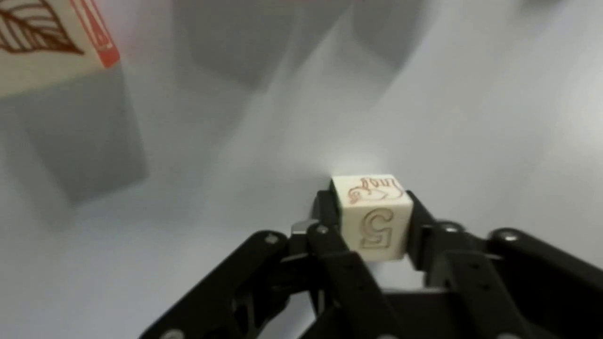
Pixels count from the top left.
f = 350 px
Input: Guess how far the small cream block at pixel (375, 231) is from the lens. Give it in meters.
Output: 0.148
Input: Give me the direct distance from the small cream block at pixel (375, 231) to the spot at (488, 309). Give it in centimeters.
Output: 7.1
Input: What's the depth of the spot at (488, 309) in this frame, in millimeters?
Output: 78
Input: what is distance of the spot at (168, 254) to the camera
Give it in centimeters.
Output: 16.2
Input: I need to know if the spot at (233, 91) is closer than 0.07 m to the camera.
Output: Nope
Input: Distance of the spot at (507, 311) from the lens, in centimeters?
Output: 7.7
